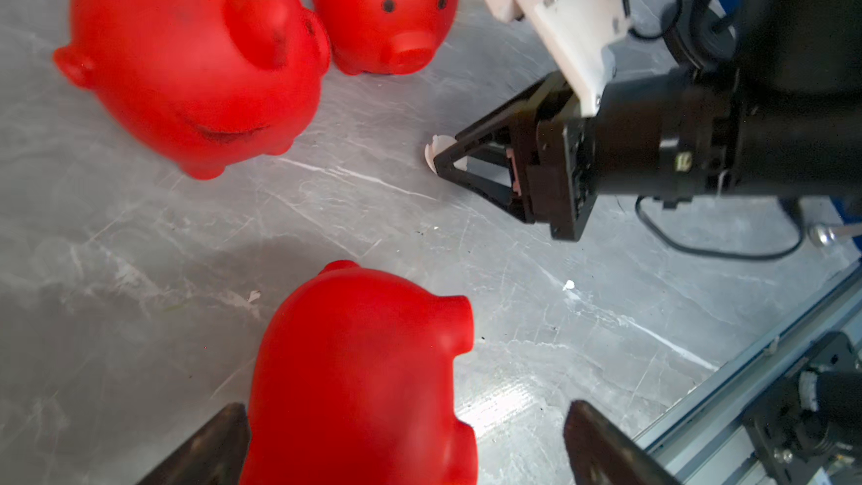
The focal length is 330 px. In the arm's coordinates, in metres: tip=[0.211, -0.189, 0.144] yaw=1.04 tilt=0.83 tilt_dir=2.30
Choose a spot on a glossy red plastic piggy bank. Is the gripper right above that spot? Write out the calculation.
Glossy red plastic piggy bank: pixel (362, 443)
Spot straight below the gripper: (382, 402)
Error right in the image ≈ -0.008 m
Error up in the image ≈ -0.013 m
Image right, in the arm's axes = (cos(yaw), sin(yaw)) = (cos(1.04), sin(1.04)) = (0.506, 0.862)
Image up, in the arm's axes = (-sin(yaw), cos(yaw)) = (-0.862, 0.506)
Move = error right × image right + error up × image up = -0.008 × (0.506, 0.862) + (-0.013) × (-0.862, 0.506) = (0.007, -0.013) m
Goal = tip + move = (0.211, -0.189) + (0.007, -0.013) = (0.218, -0.202) m
Distance to move = √(0.007² + (-0.013)²) = 0.015 m
Lined up (within 0.02 m)? 0.015 < 0.02, so yes
